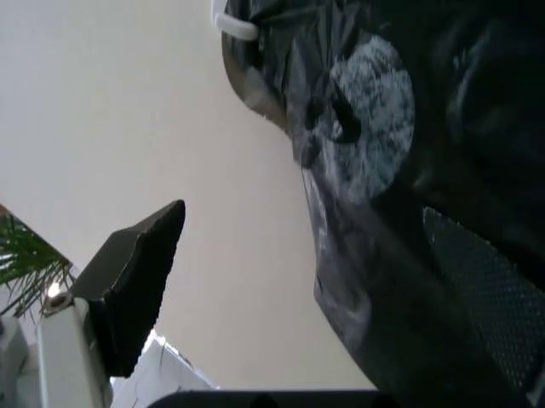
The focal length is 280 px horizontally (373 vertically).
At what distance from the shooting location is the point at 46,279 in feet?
4.026

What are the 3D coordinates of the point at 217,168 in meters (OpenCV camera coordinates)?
(-0.052, -0.028, 0.276)

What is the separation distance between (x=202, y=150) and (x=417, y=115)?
204mm

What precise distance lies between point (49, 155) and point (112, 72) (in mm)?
240

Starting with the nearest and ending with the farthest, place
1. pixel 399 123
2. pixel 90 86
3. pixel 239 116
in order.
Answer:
1. pixel 399 123
2. pixel 239 116
3. pixel 90 86

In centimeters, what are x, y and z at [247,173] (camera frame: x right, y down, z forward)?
(-2.2, -2.3, 26.2)

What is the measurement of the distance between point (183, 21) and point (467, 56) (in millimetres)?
191

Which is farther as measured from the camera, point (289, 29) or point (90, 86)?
point (90, 86)

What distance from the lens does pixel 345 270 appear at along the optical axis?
160 mm

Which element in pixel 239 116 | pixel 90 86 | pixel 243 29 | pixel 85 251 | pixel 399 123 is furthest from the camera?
pixel 85 251

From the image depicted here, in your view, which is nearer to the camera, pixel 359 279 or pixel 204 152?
pixel 359 279

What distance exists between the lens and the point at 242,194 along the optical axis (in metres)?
0.278

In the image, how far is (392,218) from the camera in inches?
4.85

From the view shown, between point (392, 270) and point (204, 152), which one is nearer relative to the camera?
point (392, 270)

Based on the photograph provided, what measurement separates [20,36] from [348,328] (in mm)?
422

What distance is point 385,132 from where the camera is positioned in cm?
11.7

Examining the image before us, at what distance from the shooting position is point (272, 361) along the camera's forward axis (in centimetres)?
42.6

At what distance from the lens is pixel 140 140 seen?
30.6 centimetres

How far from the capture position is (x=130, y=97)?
281 mm

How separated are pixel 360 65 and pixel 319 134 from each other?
0.094 feet

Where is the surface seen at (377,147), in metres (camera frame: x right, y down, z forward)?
(0.046, -0.019, 0.118)

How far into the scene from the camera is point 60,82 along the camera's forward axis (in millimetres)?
324
